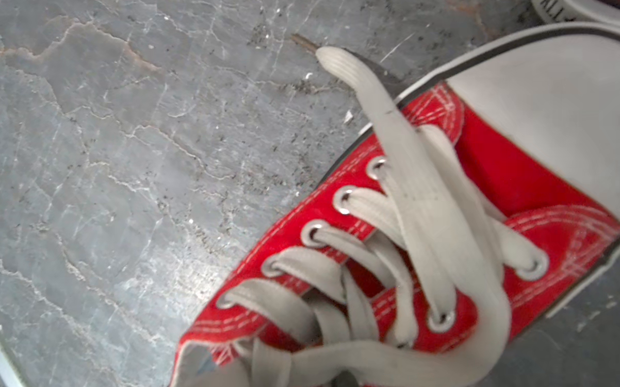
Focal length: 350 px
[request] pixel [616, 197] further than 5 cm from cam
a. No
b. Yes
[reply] b. Yes
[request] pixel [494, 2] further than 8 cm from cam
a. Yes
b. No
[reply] a. Yes
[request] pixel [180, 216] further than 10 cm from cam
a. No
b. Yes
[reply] b. Yes
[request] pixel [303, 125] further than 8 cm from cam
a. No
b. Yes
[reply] b. Yes
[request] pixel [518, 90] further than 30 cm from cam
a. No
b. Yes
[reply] a. No
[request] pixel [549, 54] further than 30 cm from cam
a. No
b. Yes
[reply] a. No
